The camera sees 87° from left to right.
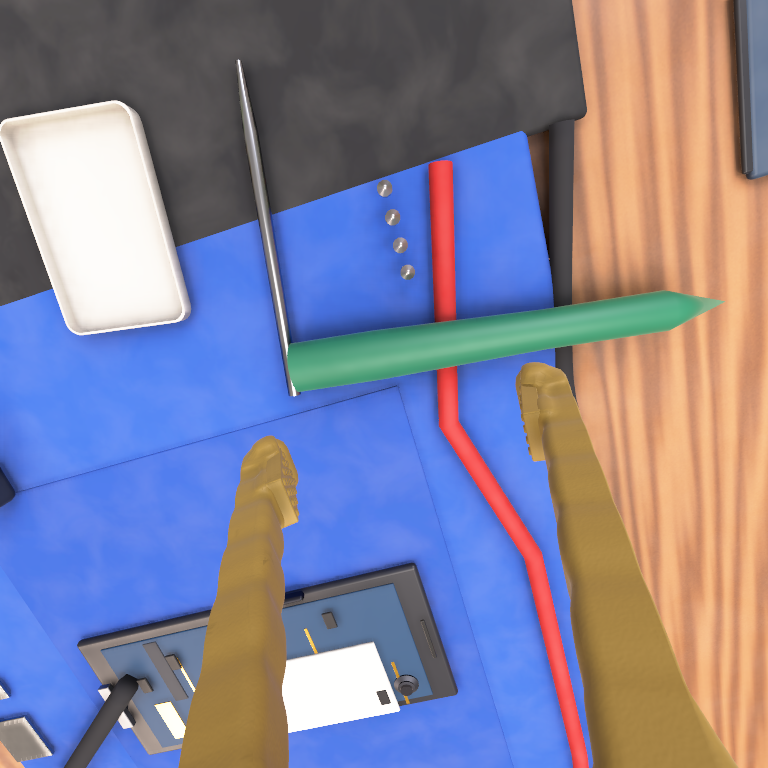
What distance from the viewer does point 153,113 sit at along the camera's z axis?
267 mm

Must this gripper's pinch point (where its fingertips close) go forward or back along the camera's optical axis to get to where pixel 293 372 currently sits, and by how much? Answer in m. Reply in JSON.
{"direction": "forward", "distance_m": 0.106}

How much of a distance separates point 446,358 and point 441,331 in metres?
0.019

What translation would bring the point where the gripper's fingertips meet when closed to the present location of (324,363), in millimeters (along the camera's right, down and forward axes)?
(-48, -32, 104)

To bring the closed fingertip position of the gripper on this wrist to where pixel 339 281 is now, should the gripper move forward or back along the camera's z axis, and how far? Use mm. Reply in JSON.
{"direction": "forward", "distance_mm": 123}

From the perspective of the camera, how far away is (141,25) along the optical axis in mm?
253

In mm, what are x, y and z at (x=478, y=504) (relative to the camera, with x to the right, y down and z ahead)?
(81, 103, 346)

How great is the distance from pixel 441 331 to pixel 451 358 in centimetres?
2.0

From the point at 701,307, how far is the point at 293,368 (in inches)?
10.86

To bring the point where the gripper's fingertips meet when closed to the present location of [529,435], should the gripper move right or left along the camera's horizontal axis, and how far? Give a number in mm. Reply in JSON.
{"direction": "right", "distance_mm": 39}

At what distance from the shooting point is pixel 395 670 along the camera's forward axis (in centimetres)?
38.5

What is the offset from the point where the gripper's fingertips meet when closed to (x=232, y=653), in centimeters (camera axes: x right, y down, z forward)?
(-3.6, 3.2, -9.7)

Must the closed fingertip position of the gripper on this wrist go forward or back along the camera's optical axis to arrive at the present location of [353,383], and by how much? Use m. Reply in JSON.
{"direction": "forward", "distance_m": 0.117}

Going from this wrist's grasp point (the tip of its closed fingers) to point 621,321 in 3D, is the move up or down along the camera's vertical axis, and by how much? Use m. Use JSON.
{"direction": "up", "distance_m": 0.059}

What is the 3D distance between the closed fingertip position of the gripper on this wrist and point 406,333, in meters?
0.117

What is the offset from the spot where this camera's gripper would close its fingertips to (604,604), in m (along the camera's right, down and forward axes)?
(0.026, 0.016, -0.110)

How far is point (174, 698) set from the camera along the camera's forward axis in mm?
401

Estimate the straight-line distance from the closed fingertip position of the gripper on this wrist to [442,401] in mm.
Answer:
140

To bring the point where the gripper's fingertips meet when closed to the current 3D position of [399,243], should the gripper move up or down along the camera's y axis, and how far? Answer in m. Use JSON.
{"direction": "up", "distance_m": 0.110}

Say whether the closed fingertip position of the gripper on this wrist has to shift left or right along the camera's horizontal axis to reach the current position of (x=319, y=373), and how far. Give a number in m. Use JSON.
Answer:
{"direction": "left", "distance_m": 0.052}
